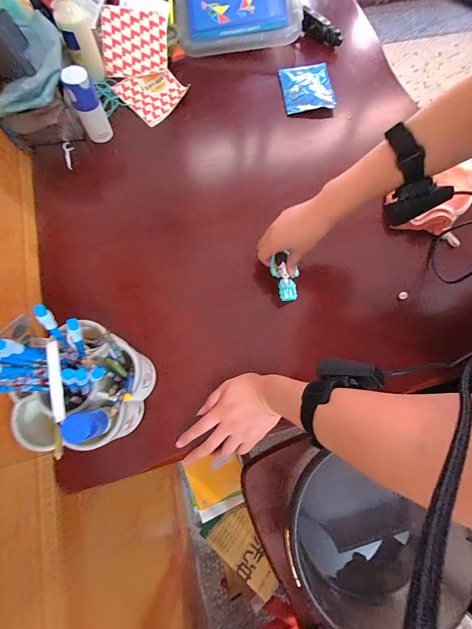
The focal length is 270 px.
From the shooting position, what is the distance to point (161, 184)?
66.6 centimetres

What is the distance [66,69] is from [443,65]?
2.522 m

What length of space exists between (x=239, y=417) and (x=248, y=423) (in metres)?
0.015

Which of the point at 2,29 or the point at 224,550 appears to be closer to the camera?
the point at 2,29

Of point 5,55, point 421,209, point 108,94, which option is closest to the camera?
point 421,209

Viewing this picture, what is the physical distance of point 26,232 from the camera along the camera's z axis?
0.472 metres

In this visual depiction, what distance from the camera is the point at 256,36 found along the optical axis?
64.2 centimetres

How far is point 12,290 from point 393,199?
560 millimetres

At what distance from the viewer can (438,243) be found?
519 mm

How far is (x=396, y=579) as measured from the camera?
2.300ft

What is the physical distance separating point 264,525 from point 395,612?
1.111 feet

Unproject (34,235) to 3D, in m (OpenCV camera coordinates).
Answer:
(-0.358, -0.141, 0.484)

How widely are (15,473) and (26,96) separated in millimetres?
559

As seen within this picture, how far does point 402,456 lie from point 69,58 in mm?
842

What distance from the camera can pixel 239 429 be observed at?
39.2 cm

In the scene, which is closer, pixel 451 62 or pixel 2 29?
pixel 2 29

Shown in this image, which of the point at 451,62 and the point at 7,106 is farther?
the point at 451,62

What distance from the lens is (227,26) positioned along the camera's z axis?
63.6 cm

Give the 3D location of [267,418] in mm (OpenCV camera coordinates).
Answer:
(46, 151, 395)

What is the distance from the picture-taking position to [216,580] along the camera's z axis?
1107 mm

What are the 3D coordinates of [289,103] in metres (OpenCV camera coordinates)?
(0.121, -0.477, 0.614)

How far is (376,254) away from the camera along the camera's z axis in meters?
0.555

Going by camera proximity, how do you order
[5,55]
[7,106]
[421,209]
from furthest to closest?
[5,55], [7,106], [421,209]
